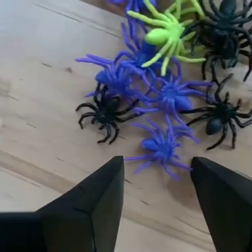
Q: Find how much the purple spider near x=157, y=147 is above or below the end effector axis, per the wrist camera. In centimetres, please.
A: 0.6 centimeters up.
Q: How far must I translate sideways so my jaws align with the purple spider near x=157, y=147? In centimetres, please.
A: 0.3 centimeters to the left.
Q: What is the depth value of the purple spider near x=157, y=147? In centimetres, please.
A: 11.1 centimeters.
